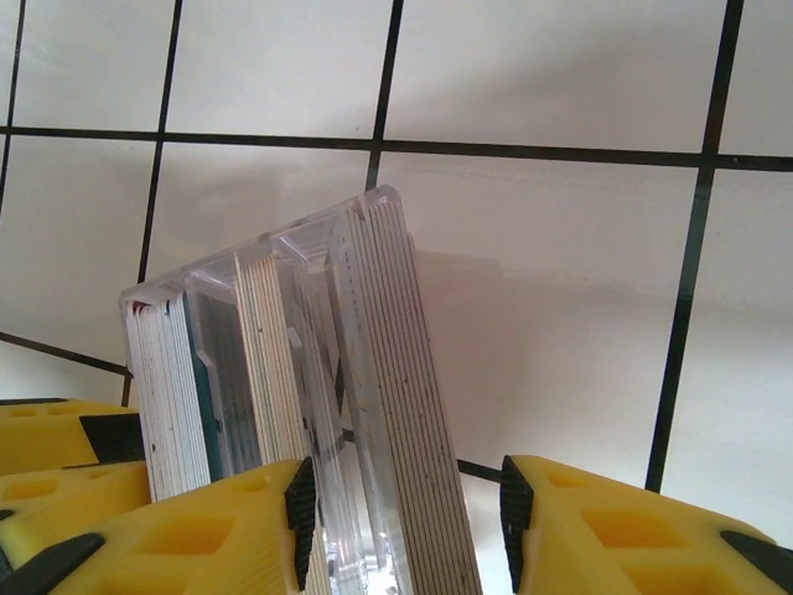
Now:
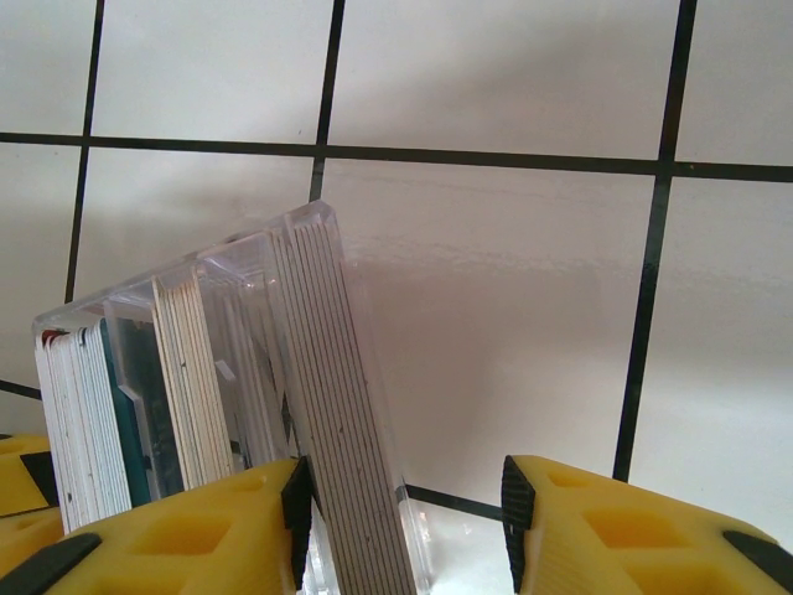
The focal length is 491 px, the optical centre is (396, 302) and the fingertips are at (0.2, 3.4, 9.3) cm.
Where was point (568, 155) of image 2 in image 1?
[612, 149]
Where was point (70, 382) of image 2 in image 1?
[155, 346]
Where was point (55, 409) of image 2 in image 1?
[142, 370]
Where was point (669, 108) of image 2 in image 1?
[713, 106]
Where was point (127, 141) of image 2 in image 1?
[197, 137]
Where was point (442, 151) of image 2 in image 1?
[490, 145]
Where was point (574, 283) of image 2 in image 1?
[616, 270]
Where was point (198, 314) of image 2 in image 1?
[274, 287]
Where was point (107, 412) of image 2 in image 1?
[187, 374]
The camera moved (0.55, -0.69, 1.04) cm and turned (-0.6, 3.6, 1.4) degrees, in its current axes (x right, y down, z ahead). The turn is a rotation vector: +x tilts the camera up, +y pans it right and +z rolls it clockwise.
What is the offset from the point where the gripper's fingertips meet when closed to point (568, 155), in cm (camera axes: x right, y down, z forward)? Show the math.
Same point in image 1: (612, 149)
Lens distortion: small
With the camera's turn undone = (612, 149) rotated by (0.6, -3.6, -1.4) degrees = (573, 142)
Parallax in y = 142 - 155 = -13 px
Pixels from centre = 142 - 302 = -160 px
Depth = (focal length · move down - pixels from centre · move ahead) / parallax = (491 · (-0.69) - (-160) · 1.04) / (-13) = (-338.79 - (-166.4)) / (-13) = -172.39 / (-13) = 13.3 cm
Right of the camera = (x - centre x) · depth / focal length = (568 - 396) · 13.3 / 491 = 4.7 cm
Down from the camera = (y - centre y) · depth / focal length = (155 - 302) · 13.3 / 491 = -4.0 cm
From the fingertips = (right, down, depth) - fingertips = (4.7, -4.0, 13.3) - (0.2, 3.4, 9.3) = (4.5, -7.4, 4.0) cm
Between the fingers? no
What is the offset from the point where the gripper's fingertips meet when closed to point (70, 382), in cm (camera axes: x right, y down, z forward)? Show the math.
Same point in image 1: (155, 346)
Lens distortion: small
With the camera's turn undone = (155, 346) rotated by (0.6, -3.6, -1.4) degrees = (117, 349)
Parallax in x = 117 - 70 = 47 px
Pixels from centre = 117 - 396 = -279 px
Depth = (focal length · move right - pixels from centre · move ahead) / parallax = (491 · 0.55 - (-279) · 1.04) / 47 = (270.05 - (-290.16)) / 47 = 560.21 / 47 = 11.9 cm
Right of the camera = (x - centre x) · depth / focal length = (70 - 396) · 11.9 / 491 = -7.9 cm
Down from the camera = (y - centre y) · depth / focal length = (382 - 302) · 11.9 / 491 = 1.9 cm
From the fingertips = (right, down, depth) - fingertips = (-7.9, 1.9, 11.9) - (0.2, 3.4, 9.3) = (-8.1, -1.5, 2.6) cm
Between the fingers? no
